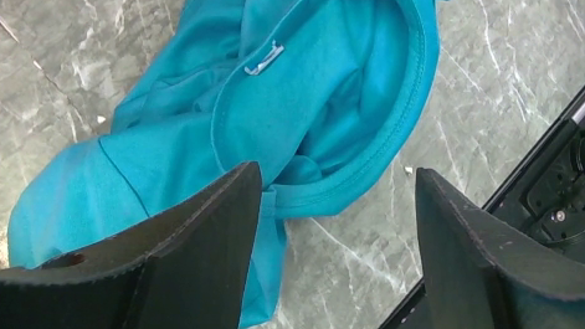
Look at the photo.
- the crumpled teal t-shirt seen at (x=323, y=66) left-right relation to gripper: Left.
- fingertip plane to the crumpled teal t-shirt: 14 cm.
